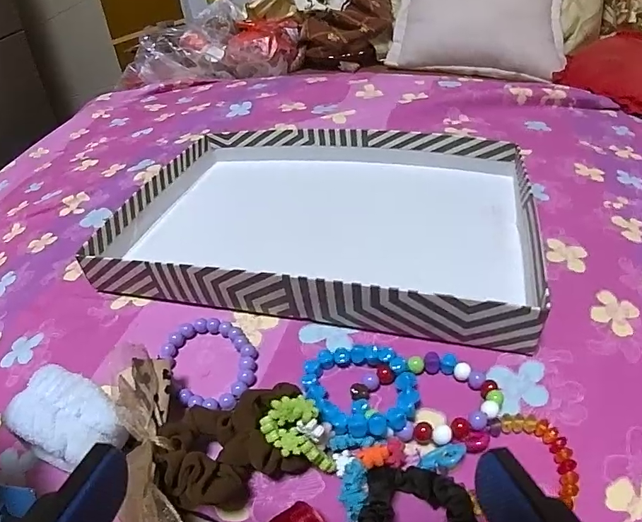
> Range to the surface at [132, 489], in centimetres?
14.9
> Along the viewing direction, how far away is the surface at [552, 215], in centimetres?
33.7
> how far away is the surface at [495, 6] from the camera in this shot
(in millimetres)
818
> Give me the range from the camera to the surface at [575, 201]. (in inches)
13.9
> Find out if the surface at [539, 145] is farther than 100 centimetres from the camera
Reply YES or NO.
NO
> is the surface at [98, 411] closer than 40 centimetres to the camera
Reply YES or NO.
YES
